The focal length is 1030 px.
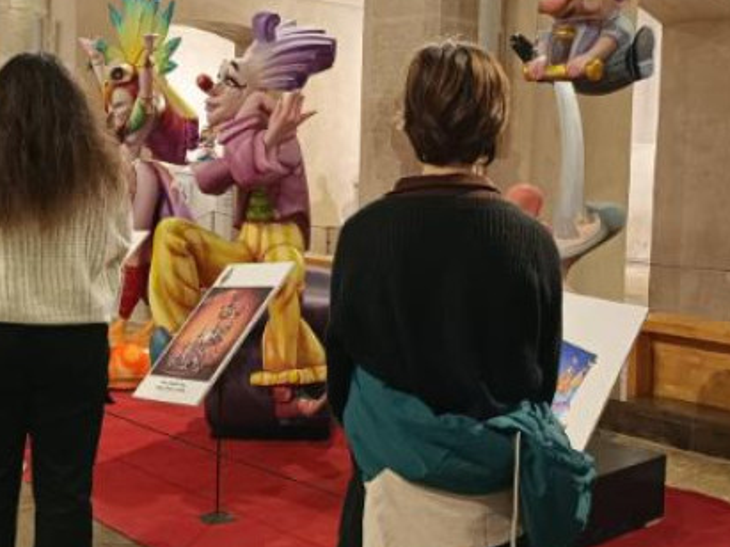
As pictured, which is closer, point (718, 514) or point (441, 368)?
point (441, 368)

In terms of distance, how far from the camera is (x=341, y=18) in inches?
523

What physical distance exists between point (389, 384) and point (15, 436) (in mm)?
1545

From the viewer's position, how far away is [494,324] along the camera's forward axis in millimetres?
1715

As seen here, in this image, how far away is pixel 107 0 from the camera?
1060 centimetres

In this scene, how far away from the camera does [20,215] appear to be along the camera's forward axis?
2.82m

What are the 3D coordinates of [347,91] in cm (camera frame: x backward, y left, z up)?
(-1379, 23, 245)

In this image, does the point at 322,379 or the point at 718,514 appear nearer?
the point at 718,514

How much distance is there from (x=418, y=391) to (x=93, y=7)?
956 cm

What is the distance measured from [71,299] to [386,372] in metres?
1.35

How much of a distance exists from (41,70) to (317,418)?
111 inches

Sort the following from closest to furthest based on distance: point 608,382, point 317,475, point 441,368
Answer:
point 441,368 → point 608,382 → point 317,475

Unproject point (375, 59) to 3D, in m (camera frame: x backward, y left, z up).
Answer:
(-6.19, -0.07, 1.30)

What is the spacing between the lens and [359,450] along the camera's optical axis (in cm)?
185

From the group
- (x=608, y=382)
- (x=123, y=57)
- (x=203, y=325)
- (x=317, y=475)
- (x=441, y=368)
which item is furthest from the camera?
(x=123, y=57)

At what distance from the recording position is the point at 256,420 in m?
5.28

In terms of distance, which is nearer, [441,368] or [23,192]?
[441,368]

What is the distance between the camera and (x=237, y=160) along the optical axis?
16.4 ft

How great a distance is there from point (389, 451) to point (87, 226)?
1427mm

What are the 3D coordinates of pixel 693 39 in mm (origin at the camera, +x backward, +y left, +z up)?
(-8003, -2644, 1874)

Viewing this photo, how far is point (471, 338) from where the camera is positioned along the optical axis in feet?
5.61

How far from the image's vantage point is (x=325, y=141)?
13.7m

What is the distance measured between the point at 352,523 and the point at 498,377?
0.46 meters
